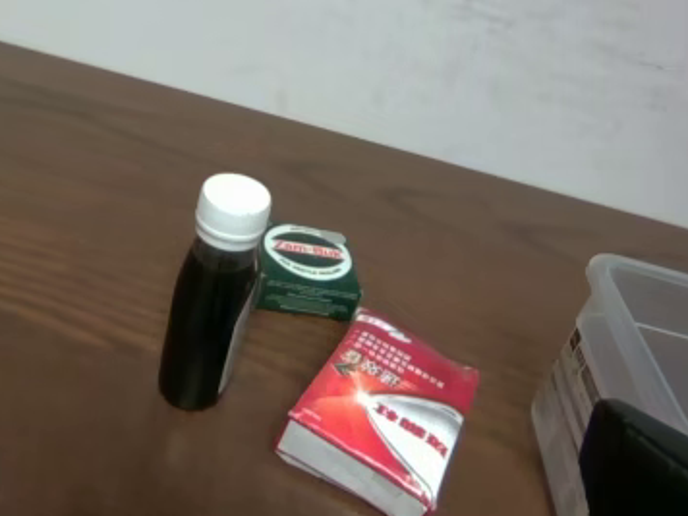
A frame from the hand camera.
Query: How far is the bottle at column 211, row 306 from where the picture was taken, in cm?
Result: 26.8 cm.
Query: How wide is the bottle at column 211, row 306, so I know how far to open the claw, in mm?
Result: Looks like 34 mm.
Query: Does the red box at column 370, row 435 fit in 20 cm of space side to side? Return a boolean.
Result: True
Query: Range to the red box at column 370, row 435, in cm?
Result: 26.8 cm from the camera.
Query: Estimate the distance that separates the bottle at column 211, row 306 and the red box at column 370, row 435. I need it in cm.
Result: The distance is about 8.8 cm.
